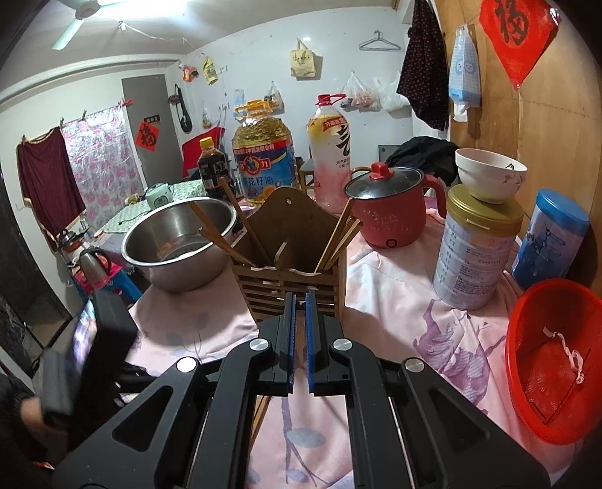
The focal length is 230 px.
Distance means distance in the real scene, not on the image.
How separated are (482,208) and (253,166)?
1.719 feet

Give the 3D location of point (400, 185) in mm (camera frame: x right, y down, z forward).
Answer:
(180, -101, 387)

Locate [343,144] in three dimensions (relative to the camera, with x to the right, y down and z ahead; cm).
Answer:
(9.9, -22.7, 50.7)

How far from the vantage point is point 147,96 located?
2014 millimetres

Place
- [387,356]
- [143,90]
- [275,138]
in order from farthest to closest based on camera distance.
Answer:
[143,90] > [275,138] > [387,356]

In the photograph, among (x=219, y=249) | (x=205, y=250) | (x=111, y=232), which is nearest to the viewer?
(x=205, y=250)

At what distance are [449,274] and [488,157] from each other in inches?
8.02

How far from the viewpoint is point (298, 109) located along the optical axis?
2.27m

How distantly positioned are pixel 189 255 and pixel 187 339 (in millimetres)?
143

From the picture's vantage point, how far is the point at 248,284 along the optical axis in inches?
12.24

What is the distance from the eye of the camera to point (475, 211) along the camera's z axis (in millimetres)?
236

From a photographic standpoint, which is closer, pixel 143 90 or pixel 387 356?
pixel 387 356

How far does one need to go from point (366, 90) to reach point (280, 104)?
96.0 centimetres

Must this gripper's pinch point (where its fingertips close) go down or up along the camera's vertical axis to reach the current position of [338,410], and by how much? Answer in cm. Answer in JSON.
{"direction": "down", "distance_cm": 16.6}

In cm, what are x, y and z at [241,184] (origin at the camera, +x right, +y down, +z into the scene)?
(-17.5, -16.2, 64.4)

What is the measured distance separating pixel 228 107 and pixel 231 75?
421mm

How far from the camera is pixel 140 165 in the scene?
2162 mm

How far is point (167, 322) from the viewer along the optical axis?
366 mm

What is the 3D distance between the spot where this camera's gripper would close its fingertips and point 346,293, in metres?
0.27

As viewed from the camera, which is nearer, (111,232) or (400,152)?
(400,152)

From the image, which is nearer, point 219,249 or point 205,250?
point 205,250

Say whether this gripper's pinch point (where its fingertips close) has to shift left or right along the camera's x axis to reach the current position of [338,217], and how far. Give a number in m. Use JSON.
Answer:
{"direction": "right", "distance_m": 0.044}

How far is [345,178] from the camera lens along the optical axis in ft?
1.83

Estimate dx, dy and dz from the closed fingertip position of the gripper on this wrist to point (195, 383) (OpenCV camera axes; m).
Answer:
(-0.035, 0.009, -0.072)

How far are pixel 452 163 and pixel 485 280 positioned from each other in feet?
2.70

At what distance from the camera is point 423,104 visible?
907 mm

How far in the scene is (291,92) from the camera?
217.5cm
